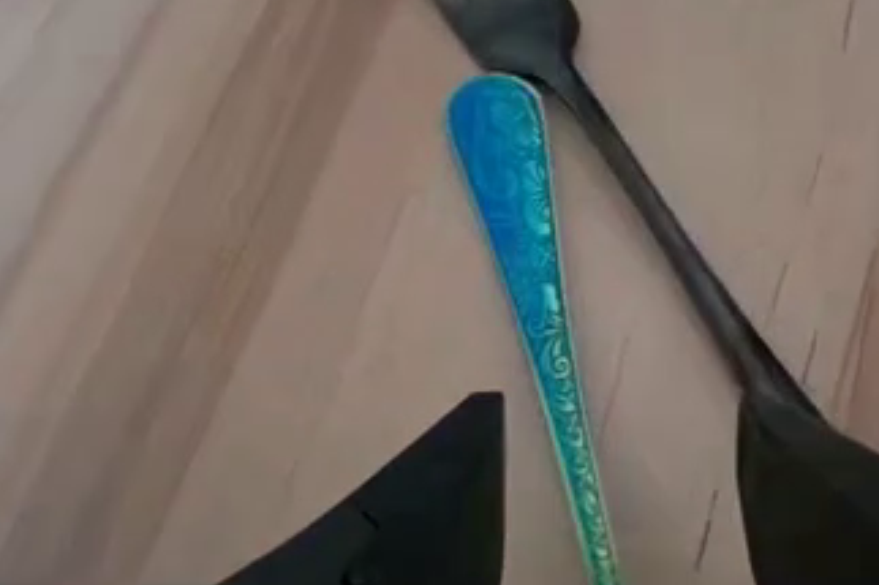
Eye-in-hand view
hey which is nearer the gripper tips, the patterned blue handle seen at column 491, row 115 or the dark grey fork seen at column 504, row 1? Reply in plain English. Among the patterned blue handle seen at column 491, row 115 and the dark grey fork seen at column 504, row 1, the end effector's fingertips are closer to the patterned blue handle.
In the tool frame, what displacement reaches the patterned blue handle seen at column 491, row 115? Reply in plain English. The hand-frame displacement from the fingertips to the patterned blue handle seen at column 491, row 115 is 0.025 m left, 0.028 m up and 0.084 m forward.
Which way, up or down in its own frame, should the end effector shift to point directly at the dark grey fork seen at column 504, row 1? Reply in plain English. For pointing at the dark grey fork seen at column 504, row 1, the required vertical shift in the gripper's frame is up.
